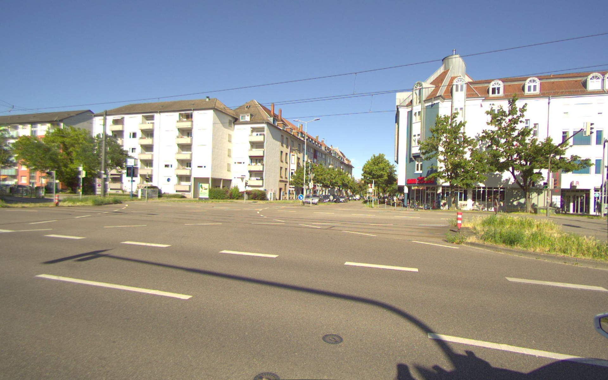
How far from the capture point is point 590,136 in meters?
37.0

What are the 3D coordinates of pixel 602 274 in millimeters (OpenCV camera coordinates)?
(5675, 1517, 5979)

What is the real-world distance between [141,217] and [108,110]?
5606 centimetres

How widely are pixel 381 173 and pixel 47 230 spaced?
180ft

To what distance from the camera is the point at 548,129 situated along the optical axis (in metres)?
38.3

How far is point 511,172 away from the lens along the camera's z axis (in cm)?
3408

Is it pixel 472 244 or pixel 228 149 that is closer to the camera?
pixel 472 244

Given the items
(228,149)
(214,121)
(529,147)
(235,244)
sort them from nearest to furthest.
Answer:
(235,244)
(529,147)
(214,121)
(228,149)

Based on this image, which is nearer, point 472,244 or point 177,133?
point 472,244

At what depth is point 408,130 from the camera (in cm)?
4395

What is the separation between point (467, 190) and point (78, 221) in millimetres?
41605

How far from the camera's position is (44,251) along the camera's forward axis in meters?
6.66

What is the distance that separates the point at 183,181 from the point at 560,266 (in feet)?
186

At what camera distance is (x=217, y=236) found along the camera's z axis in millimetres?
9314

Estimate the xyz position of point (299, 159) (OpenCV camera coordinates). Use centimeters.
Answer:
(-174, -783, 7734)

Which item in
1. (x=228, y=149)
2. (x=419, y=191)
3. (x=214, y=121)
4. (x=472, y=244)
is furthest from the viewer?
(x=228, y=149)

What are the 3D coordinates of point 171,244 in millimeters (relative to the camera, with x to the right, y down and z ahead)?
(-3374, 1262, 7816)

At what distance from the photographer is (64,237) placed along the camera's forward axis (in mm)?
8551

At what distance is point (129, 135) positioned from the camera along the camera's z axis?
58.3m

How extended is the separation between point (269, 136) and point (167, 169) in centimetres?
1929

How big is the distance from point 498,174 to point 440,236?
36.0 m

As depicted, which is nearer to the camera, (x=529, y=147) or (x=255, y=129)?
(x=529, y=147)

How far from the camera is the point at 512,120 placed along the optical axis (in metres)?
33.9
